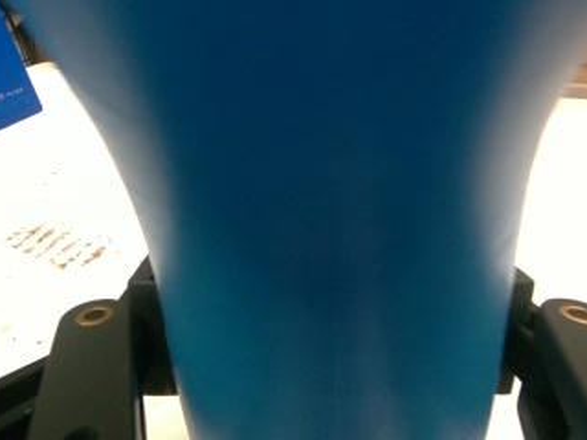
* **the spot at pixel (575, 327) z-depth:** 6.7 centimeters
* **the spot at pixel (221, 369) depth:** 6.5 centimeters
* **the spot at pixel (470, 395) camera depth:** 6.7 centimeters
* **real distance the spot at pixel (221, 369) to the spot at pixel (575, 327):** 5.9 centimeters
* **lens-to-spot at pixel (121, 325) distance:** 7.0 centimeters
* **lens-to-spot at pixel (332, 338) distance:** 5.6 centimeters
